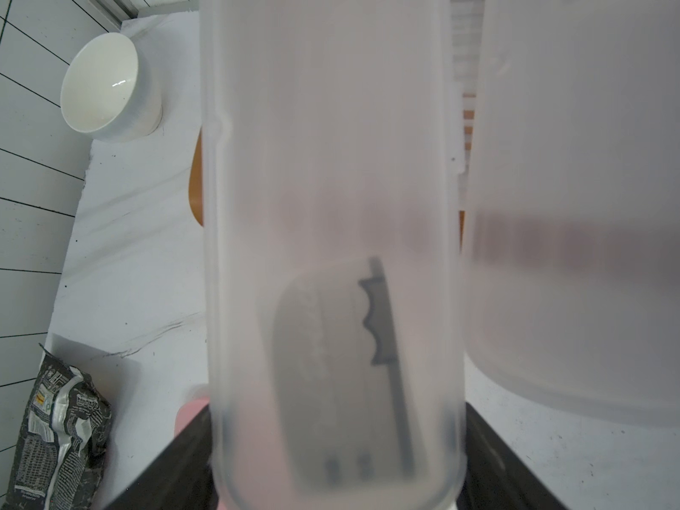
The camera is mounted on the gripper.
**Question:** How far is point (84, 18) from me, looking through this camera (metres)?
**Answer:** 0.407m

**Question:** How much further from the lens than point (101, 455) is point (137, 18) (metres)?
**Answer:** 0.108m

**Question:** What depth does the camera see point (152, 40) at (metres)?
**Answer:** 0.424m

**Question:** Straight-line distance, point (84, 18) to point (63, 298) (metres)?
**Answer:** 0.371m

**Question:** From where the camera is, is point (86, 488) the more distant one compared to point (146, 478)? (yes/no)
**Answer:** Yes

